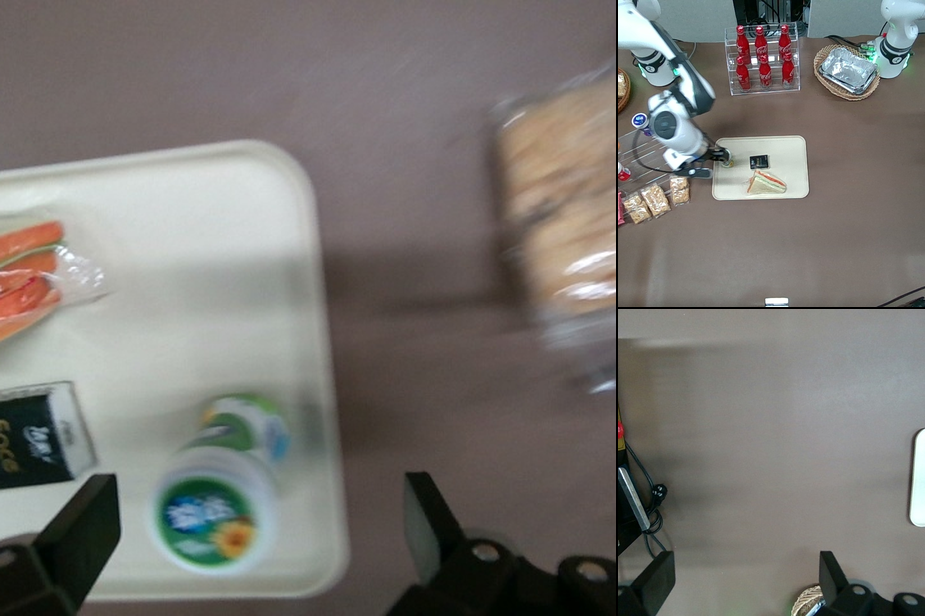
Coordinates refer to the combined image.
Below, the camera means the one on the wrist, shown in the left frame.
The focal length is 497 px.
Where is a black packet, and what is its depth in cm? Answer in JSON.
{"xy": [13, 436], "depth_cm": 27.1}
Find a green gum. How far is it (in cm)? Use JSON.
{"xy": [217, 504], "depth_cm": 17.9}
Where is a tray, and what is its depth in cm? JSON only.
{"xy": [203, 256], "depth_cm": 26.8}
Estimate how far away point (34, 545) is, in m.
0.10
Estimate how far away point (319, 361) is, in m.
0.27
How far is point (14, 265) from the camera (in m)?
0.24
